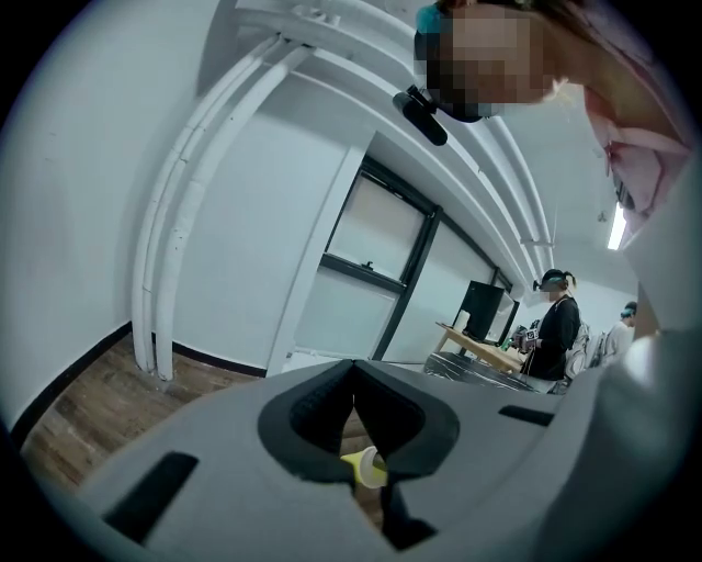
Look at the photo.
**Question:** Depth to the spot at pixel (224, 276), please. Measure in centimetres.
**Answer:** 74.0 centimetres

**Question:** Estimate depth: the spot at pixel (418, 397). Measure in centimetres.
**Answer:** 6.1 centimetres

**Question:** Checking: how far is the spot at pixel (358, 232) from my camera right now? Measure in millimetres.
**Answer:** 1256 millimetres

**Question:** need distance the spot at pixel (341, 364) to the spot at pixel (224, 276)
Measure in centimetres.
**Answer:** 90.1 centimetres

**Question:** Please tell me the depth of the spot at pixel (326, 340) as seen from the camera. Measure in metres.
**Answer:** 1.344 metres

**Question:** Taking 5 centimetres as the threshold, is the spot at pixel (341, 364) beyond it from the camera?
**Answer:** Yes

